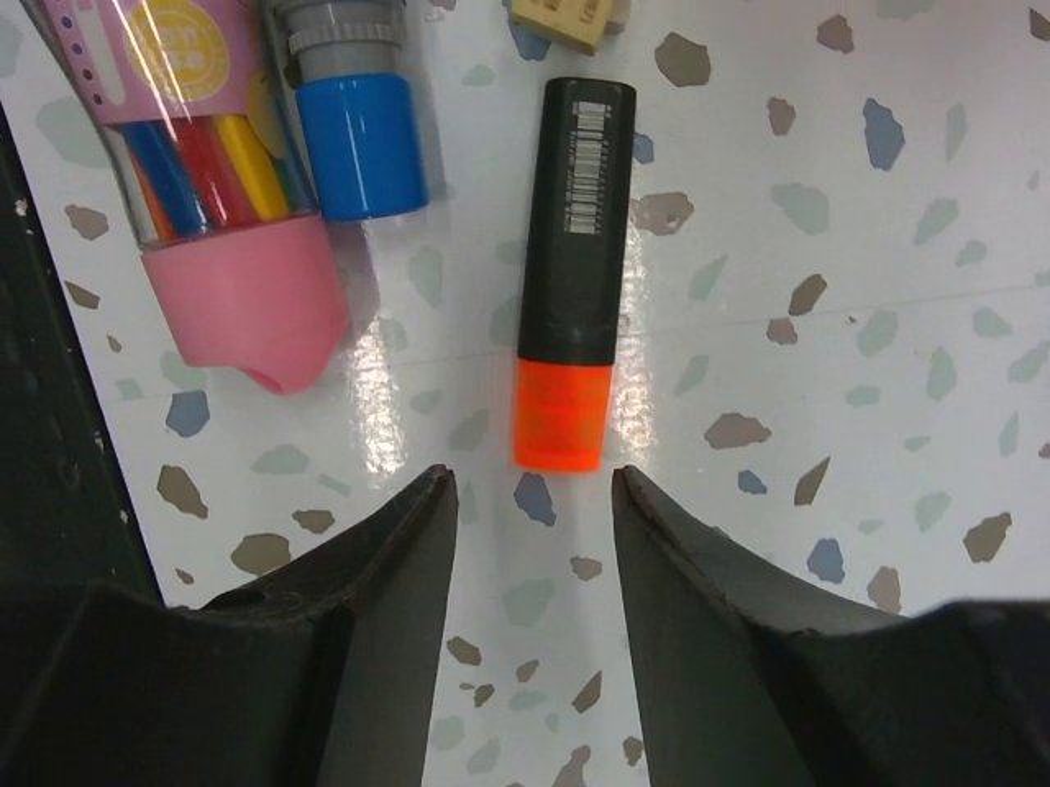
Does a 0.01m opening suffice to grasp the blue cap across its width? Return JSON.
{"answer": false}
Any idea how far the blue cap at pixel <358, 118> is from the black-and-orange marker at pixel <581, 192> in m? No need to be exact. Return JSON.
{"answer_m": 0.06}
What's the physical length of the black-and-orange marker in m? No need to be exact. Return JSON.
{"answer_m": 0.11}
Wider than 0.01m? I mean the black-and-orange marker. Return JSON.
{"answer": true}
